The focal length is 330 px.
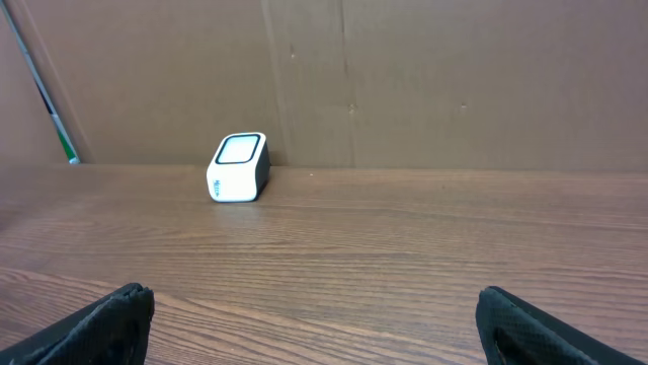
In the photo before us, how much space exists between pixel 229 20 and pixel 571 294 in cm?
65.8

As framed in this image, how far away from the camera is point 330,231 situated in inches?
18.16

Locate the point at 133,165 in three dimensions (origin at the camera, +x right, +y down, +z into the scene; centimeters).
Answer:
(-48.3, -3.9, 83.9)

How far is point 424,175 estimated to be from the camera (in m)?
0.584

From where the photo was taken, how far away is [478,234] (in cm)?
41.4

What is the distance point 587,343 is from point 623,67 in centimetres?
56.9

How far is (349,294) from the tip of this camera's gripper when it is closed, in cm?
27.0

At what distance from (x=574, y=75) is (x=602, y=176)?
0.538ft

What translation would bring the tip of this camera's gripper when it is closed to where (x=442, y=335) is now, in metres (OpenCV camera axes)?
(0.109, 0.102, 0.196)

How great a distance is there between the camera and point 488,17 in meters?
0.481

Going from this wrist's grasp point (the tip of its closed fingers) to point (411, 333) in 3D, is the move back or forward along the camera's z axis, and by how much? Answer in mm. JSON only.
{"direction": "forward", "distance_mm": 202}

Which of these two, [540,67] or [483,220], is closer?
[483,220]

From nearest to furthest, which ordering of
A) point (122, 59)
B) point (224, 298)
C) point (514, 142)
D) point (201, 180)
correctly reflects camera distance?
point (224, 298)
point (514, 142)
point (201, 180)
point (122, 59)

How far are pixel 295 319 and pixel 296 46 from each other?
46.8 cm

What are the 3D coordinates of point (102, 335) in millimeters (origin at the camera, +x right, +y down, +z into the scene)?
(-48, 34, 72)

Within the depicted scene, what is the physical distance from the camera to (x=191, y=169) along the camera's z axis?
29.79 inches

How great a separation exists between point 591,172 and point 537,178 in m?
0.088

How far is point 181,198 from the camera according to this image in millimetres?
621

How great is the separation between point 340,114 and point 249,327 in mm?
419

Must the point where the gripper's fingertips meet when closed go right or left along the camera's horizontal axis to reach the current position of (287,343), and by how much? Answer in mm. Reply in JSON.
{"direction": "left", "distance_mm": 31}

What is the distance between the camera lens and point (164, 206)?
1.962 ft

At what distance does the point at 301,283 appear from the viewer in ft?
1.226

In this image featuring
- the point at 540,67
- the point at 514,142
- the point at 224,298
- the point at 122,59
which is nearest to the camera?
the point at 224,298

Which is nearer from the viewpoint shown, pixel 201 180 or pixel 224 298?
pixel 224 298

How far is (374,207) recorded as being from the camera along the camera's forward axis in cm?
50.5

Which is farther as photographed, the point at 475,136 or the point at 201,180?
the point at 201,180

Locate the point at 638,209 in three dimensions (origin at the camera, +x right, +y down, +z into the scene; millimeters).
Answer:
(409, 36, 420)
